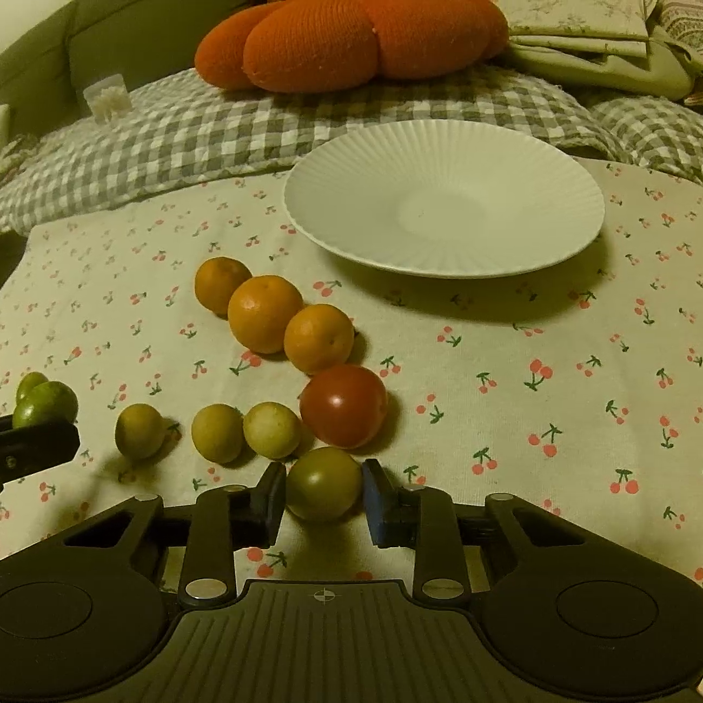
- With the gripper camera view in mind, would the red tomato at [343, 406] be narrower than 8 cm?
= Yes
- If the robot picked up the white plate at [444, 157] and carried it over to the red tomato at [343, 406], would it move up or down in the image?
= down
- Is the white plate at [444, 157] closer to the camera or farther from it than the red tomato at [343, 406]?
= farther
